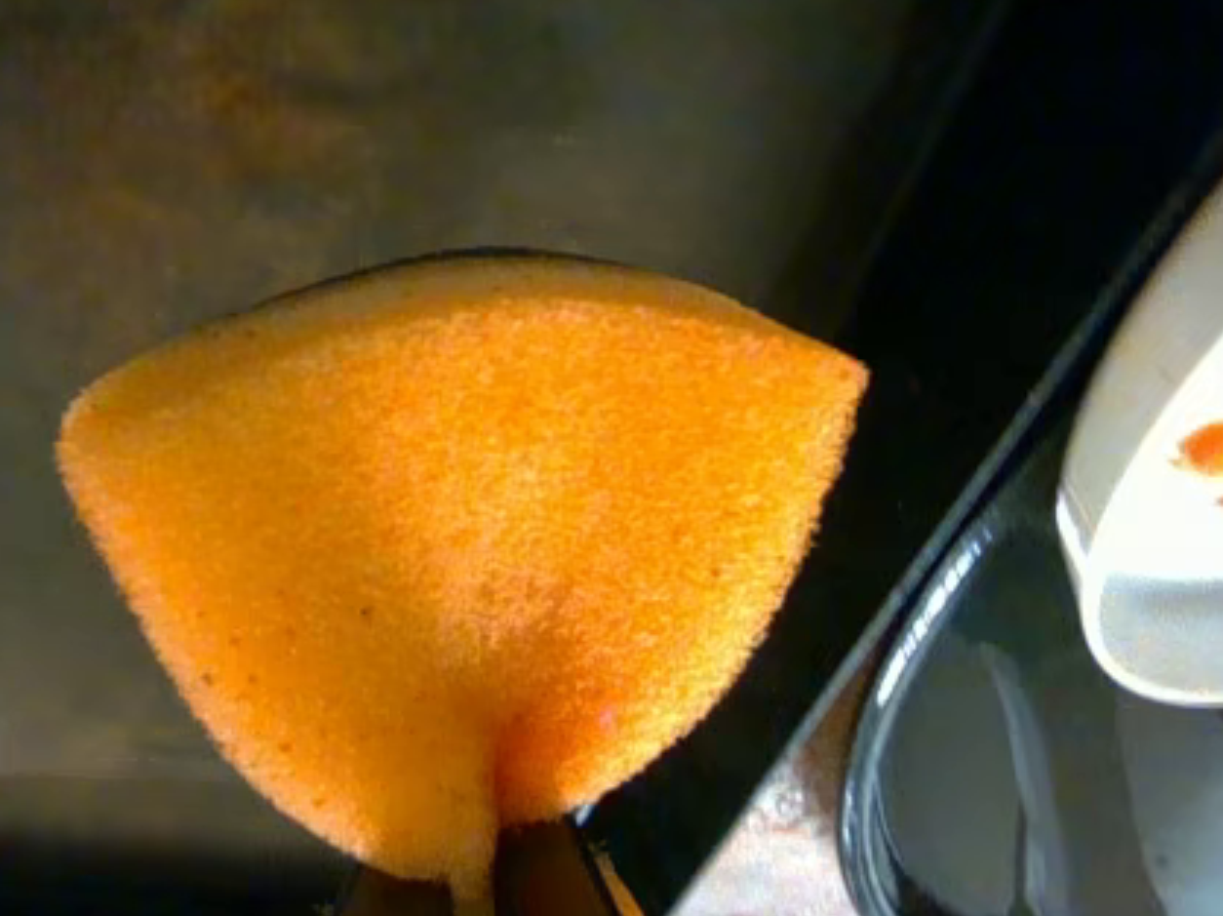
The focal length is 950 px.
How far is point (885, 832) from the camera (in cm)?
25.3
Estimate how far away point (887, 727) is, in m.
0.218
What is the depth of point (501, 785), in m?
0.076
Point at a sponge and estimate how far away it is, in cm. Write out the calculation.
Position in the image: (446, 490)
Opposite edges: (191, 703), (738, 306)
Size in the image = sqrt((738 - 191)^2 + (703 - 306)^2) = 676 px
Physical size ≈ 5.5 cm
Distance = focal length * physical size / size in the image = 950 * 5.5 / 676 = 7.7 cm
